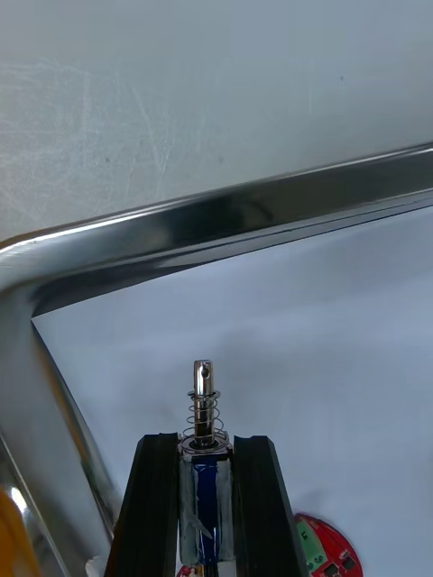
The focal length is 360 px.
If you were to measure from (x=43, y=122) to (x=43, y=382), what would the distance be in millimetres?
87

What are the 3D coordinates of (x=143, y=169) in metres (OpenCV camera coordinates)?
(-0.021, -0.036, 0.114)

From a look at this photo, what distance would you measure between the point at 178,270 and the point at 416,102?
95mm

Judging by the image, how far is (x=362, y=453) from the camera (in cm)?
14.8

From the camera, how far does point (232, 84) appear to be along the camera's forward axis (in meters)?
0.109

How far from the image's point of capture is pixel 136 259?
0.095 meters

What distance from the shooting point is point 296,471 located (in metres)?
0.149

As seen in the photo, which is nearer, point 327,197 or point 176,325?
point 327,197

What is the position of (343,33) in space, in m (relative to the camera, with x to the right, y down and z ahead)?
(0.041, -0.075, 0.107)

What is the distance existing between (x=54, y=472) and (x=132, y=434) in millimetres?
30

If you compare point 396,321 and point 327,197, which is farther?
point 396,321

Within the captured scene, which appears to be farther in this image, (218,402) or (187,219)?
(218,402)

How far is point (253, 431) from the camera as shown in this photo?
143 mm

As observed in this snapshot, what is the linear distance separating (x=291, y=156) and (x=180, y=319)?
6.7 cm

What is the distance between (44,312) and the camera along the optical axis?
4.87 inches

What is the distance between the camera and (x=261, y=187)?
0.292ft

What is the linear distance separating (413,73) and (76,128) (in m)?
0.108

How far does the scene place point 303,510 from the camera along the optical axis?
15.6cm

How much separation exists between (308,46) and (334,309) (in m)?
0.087

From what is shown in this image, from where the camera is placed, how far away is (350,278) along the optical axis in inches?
4.98

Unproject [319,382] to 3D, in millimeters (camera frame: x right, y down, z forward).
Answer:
(44, 40, 138)
